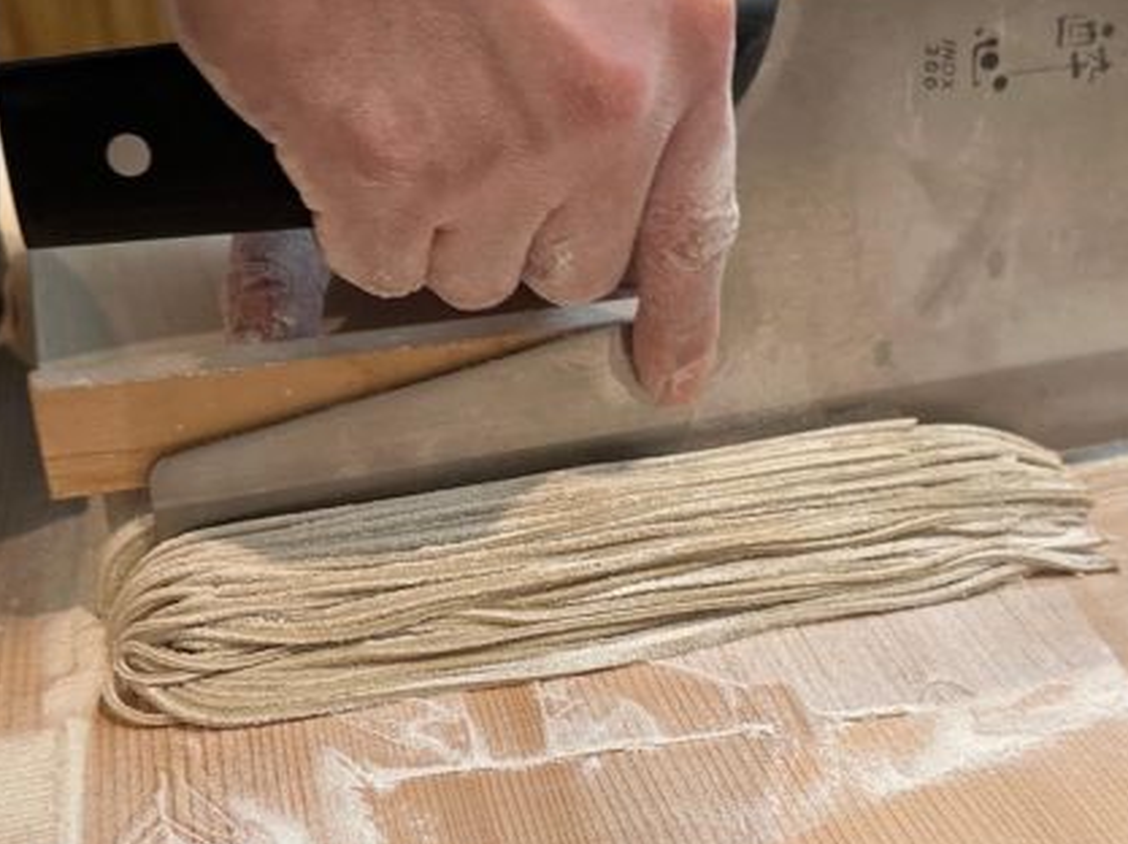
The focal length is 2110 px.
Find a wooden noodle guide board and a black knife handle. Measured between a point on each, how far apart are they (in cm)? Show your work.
Wooden noodle guide board: pixel (215, 382), depth ≈ 47.1 cm
Black knife handle: pixel (179, 142), depth ≈ 44.1 cm
Difference across the image ≈ 4.8 cm
Depth difference = 47.1 - 44.1 = 3.0 cm
Distance = √(difference across the image² + depth difference²) = √(4.8² + 3.0²) = 5.7 cm
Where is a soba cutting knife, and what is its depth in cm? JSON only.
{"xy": [875, 215], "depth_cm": 48.7}
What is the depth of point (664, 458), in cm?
50.0
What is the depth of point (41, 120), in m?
0.441
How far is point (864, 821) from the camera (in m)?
0.428
